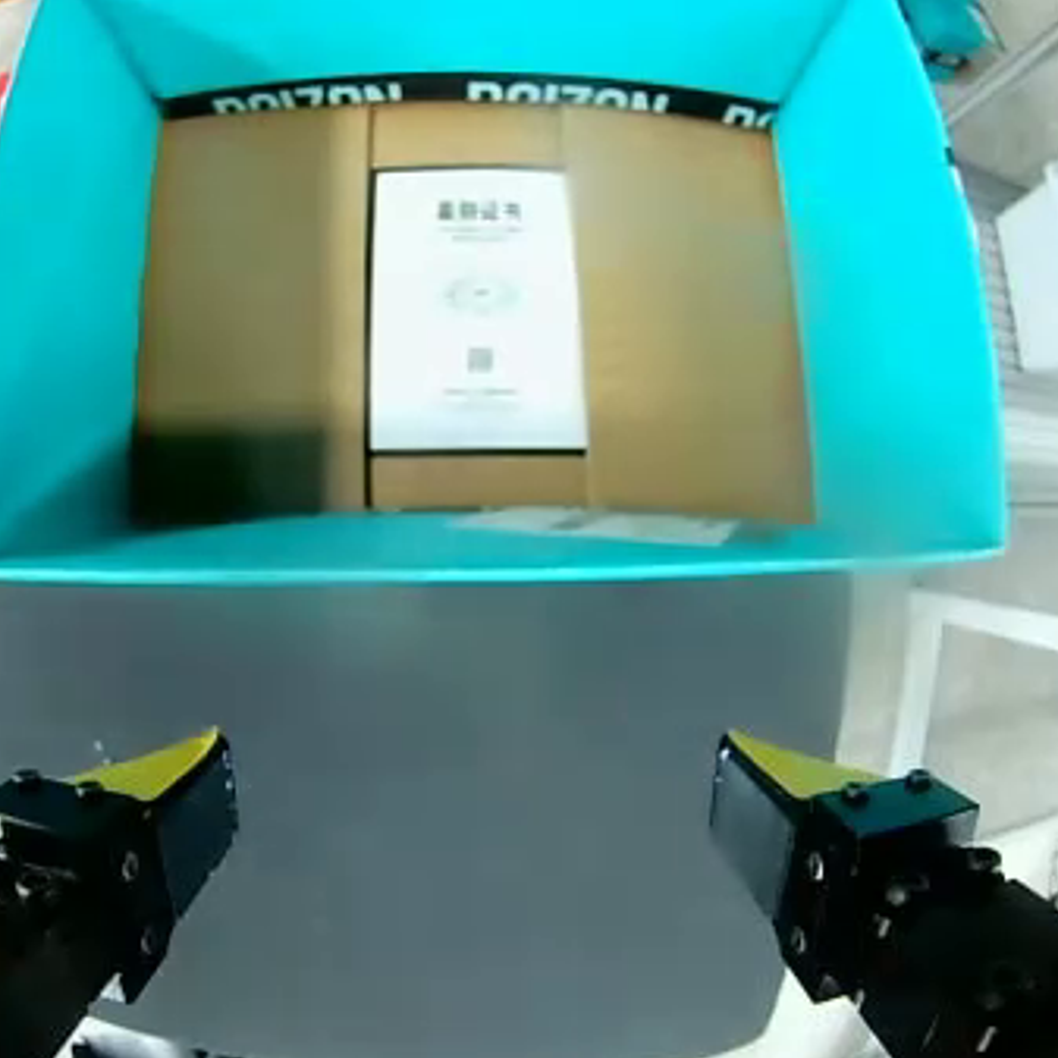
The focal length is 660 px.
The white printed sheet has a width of 115 millimetres.
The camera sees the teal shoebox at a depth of 249 millimetres.
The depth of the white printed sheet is 349 millimetres.
